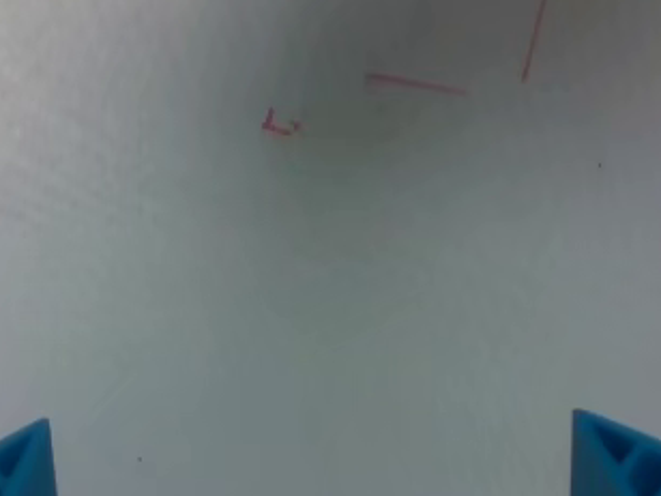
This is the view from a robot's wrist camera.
[request] What's the distance to the surface at x=22, y=286 from the camera position in centimeters?
[reply] 44.1
[request] What's the camera's distance to the surface at x=320, y=174 in centimeters?
[reply] 43.2
[request] I'd like the distance from the camera to the surface at x=260, y=50. [centimeters]
[reply] 41.8
[request] What's the range from the camera to the surface at x=537, y=114 in centimeters?
[reply] 42.8
[request] depth of the surface at x=370, y=13
[centimeters]
[reply] 41.6
